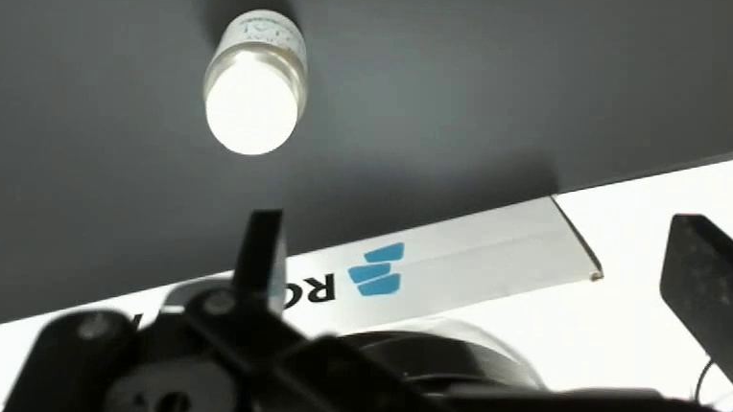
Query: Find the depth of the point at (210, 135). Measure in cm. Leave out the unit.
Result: 42.4
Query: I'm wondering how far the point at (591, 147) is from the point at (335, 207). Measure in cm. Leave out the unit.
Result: 16.8
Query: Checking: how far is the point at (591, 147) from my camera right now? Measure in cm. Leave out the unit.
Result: 45.2
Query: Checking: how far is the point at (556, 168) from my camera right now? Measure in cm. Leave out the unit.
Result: 45.7
